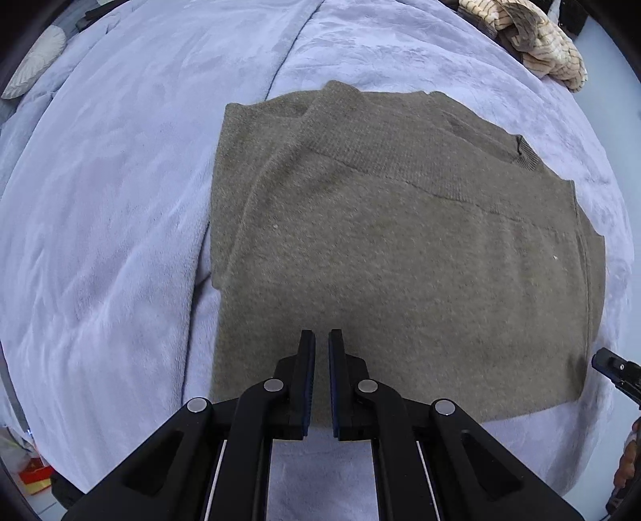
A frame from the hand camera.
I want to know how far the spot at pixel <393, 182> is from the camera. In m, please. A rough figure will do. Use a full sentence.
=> The camera is separated from the spot at pixel <393, 182> by 0.17 metres.
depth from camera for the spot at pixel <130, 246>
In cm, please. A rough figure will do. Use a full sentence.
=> The range from the camera to the spot at pixel <130, 246> is 15 centimetres.
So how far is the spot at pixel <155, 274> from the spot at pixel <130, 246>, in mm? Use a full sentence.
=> A straight line from the spot at pixel <155, 274> to the spot at pixel <130, 246> would be 37 millimetres long.
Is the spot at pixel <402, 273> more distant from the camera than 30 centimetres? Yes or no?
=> no
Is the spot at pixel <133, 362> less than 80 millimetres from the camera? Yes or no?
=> no
